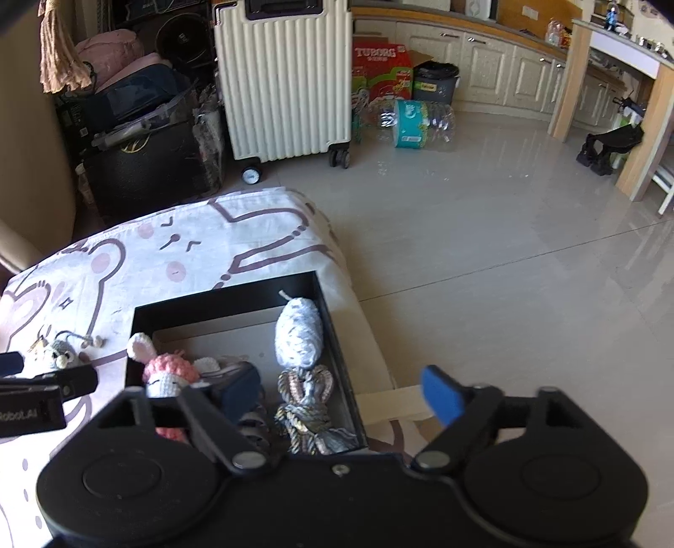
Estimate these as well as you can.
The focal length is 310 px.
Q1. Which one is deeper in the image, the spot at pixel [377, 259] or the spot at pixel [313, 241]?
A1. The spot at pixel [377, 259]

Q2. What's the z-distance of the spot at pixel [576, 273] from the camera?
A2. 25.4 in

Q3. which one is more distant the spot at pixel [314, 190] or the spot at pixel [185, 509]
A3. The spot at pixel [314, 190]

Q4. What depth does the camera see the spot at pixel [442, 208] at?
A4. 30.5 in

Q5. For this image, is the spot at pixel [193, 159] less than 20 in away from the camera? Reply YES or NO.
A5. NO

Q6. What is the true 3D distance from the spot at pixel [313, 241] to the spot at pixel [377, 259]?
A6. 9.7 in

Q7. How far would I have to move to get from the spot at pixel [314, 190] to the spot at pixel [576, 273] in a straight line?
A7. 29.0 in

